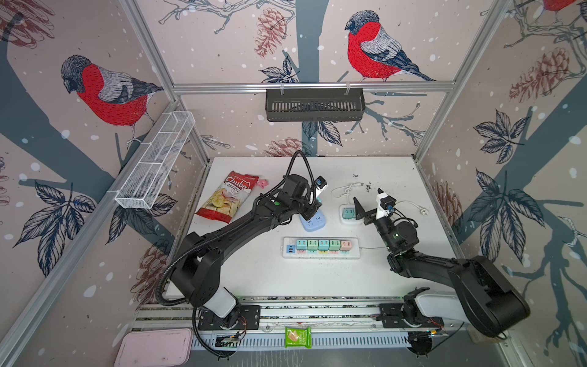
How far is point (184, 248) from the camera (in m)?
0.45
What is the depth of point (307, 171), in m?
0.71
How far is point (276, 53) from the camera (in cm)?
87.1
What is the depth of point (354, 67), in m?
0.92
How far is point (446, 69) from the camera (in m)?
0.91
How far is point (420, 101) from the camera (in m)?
1.02
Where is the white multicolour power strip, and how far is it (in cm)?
(317, 248), 85.6 cm
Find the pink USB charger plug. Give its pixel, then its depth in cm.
(345, 246), 83.6 cm
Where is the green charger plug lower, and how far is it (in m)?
(335, 245), 0.839 m
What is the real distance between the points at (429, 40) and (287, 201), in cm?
80.3
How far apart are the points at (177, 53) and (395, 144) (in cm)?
109.8
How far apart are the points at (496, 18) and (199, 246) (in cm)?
112.7
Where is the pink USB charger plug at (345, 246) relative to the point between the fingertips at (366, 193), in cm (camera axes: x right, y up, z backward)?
-6.9, -19.9, -2.6
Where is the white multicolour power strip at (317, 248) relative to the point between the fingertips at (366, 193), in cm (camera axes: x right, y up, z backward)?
-17.4, -21.4, -4.6
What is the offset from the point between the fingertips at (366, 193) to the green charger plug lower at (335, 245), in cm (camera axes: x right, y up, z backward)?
-10.8, -19.7, -3.0
